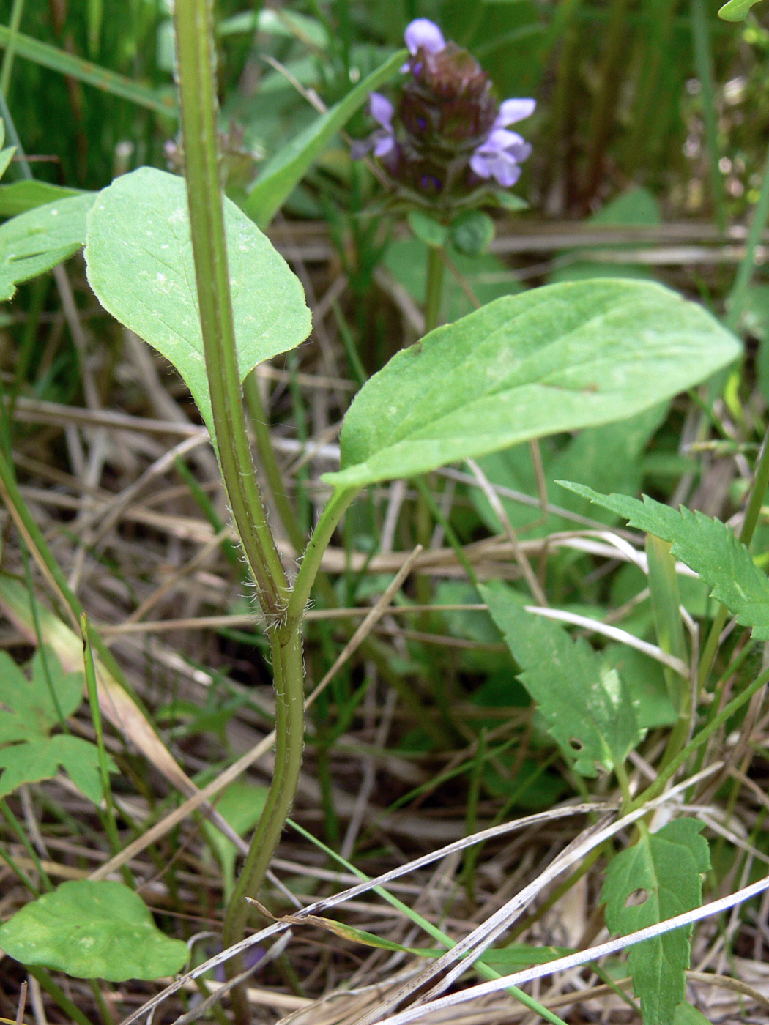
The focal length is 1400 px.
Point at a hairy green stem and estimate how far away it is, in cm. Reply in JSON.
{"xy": [239, 452], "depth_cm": 14.2}
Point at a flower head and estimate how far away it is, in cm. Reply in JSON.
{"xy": [445, 124], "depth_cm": 22.2}
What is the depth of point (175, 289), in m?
0.160
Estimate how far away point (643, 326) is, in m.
0.129
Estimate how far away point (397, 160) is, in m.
0.229
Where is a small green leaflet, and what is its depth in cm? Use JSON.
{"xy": [527, 376], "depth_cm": 13.3}
